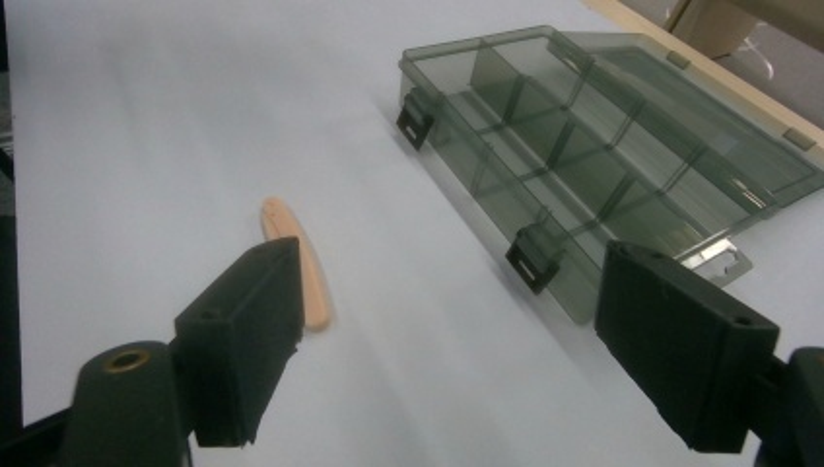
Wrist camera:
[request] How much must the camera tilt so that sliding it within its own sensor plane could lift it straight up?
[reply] 53 degrees
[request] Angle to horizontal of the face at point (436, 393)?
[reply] 0 degrees
